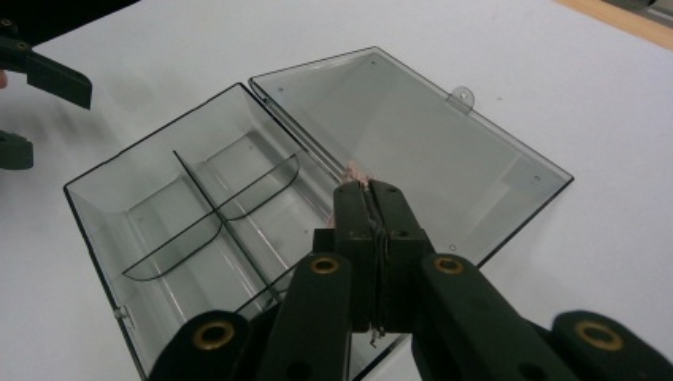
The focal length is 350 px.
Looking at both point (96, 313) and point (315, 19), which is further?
point (315, 19)

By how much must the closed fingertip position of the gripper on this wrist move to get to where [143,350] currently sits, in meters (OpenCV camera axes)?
(-0.095, 0.065, 0.041)

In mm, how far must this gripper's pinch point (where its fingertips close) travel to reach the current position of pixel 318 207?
112

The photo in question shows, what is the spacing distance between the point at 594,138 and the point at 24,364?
1.233 ft

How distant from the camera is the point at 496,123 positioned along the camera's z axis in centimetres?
24.6

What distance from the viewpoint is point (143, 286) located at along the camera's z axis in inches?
7.85

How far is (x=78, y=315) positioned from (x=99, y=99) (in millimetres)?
190

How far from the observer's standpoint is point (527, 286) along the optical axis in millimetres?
187

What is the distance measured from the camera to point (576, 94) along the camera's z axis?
253 millimetres

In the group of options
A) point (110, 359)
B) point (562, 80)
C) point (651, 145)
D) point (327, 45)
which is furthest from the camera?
point (327, 45)

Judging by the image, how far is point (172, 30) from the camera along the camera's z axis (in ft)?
1.13

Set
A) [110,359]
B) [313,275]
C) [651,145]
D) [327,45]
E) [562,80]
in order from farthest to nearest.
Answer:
[327,45] → [562,80] → [651,145] → [110,359] → [313,275]

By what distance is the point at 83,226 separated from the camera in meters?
0.18

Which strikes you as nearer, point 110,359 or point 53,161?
point 110,359

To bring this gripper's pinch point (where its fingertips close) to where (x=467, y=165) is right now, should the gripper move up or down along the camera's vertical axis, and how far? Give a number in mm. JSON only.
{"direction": "up", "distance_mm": 23}

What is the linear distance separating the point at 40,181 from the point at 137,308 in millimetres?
161

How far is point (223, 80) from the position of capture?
0.977 ft

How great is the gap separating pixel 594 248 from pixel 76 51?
1.520 ft

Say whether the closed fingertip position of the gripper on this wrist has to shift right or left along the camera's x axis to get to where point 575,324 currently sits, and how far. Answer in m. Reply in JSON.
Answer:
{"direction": "right", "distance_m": 0.030}

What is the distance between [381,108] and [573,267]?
161 mm

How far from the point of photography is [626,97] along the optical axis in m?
0.25

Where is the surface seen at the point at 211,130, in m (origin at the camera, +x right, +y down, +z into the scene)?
(-0.086, -0.041, 0.238)

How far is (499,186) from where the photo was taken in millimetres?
220

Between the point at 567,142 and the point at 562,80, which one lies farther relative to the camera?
the point at 562,80

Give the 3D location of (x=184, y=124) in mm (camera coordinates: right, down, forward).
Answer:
(-96, -42, 219)

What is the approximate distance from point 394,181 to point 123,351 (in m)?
0.19

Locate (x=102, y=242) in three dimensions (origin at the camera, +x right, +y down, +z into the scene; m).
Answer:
(-0.129, 0.029, 0.190)
